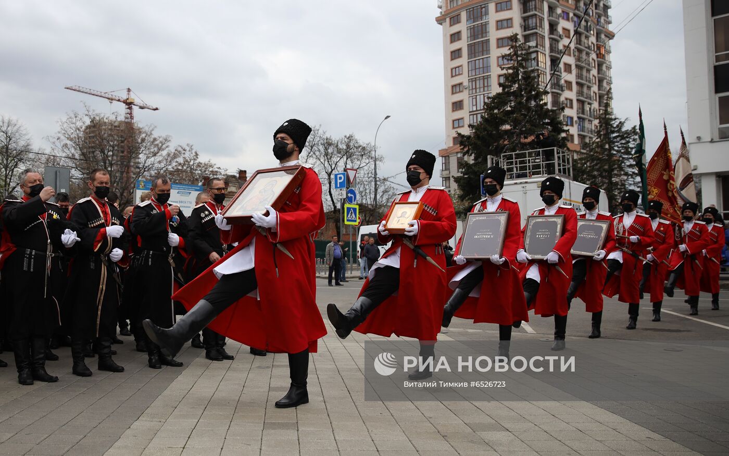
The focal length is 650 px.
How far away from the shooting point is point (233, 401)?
5.46 m

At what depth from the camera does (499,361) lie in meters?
7.73

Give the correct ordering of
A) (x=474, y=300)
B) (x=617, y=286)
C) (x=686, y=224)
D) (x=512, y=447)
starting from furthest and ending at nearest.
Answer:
(x=686, y=224) > (x=617, y=286) > (x=474, y=300) > (x=512, y=447)

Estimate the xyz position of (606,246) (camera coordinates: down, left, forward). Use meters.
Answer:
(0.28, -3.69, 9.96)

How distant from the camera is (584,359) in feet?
26.5

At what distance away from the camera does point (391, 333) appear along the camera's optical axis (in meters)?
6.61

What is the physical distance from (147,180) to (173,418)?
42010mm

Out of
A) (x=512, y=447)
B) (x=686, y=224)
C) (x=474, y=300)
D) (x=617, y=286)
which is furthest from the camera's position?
(x=686, y=224)

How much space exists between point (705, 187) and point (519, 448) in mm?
28421

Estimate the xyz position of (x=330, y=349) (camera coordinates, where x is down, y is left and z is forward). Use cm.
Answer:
(165, 46, 890)

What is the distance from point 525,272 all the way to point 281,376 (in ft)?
12.6

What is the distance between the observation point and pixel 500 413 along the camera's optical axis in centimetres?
516

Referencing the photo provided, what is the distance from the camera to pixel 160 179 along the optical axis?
7562mm

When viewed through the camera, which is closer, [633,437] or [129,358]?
[633,437]

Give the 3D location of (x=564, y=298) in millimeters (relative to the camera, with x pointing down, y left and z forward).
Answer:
(934, -2671, 8703)

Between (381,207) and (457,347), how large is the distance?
54968 mm

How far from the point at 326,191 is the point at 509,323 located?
56320 mm

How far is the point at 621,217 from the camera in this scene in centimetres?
1177

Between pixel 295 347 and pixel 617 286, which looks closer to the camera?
pixel 295 347

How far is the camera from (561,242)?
864 cm

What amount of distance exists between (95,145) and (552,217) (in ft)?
149

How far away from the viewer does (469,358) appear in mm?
7980

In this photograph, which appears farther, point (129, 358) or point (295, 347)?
point (129, 358)
